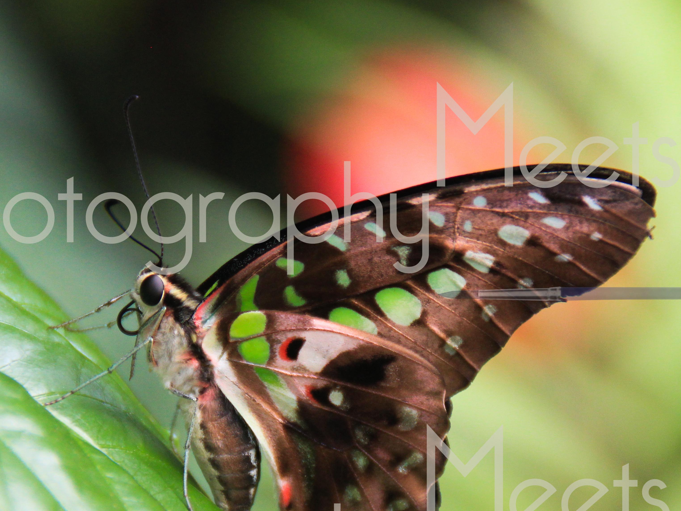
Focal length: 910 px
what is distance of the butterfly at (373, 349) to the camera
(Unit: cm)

The depth is 12.0cm.

